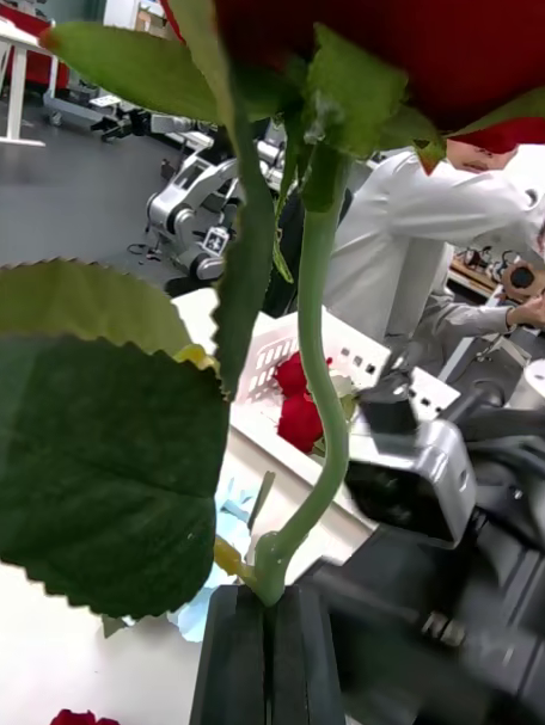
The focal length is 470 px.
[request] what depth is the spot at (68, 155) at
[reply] 4.15 m
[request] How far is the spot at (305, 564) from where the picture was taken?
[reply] 0.49 m
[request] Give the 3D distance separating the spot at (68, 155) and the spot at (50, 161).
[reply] 0.36 m
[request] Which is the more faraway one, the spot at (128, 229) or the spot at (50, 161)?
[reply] the spot at (50, 161)
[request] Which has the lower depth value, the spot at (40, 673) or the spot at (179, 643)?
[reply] the spot at (40, 673)
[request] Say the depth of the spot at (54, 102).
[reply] 4.81 m
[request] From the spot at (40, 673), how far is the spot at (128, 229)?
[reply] 3.25 m
